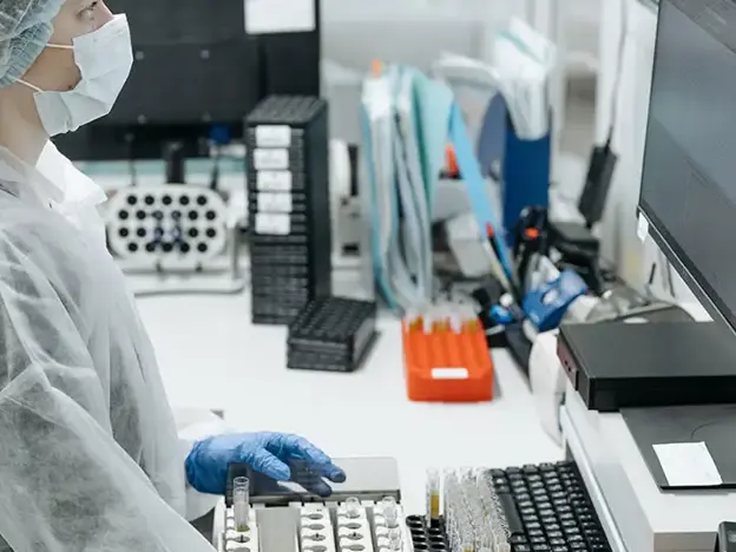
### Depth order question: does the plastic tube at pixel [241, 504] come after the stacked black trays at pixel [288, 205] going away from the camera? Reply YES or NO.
NO

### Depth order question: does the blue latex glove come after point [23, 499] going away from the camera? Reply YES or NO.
YES

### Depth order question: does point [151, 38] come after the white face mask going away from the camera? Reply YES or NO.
YES

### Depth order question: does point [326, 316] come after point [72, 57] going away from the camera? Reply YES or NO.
YES

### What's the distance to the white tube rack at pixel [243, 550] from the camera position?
approximately 6ft

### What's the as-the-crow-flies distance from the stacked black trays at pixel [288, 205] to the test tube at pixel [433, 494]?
approximately 2ft

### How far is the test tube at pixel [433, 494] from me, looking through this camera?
approximately 6ft

